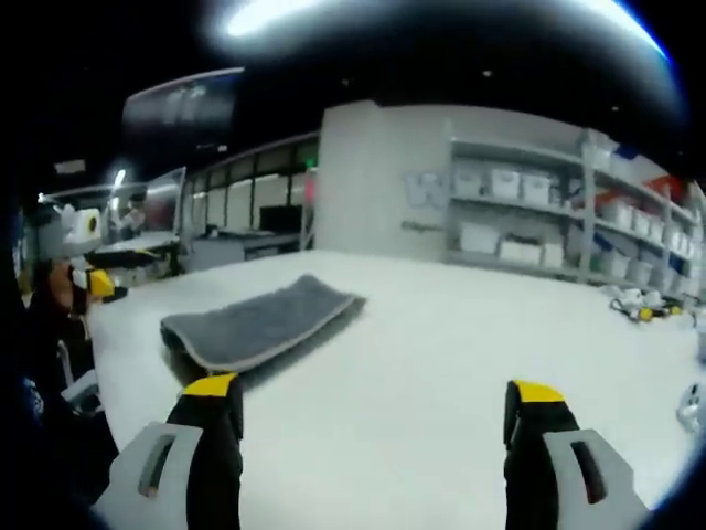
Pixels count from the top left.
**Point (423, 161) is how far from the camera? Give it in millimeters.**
2565 mm

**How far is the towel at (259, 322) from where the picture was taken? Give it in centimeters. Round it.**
31 cm

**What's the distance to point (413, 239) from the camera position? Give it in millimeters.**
2795 mm

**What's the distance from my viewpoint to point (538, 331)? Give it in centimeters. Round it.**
37 cm

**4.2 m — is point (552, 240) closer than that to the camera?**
yes

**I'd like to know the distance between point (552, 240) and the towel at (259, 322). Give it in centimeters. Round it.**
302 cm

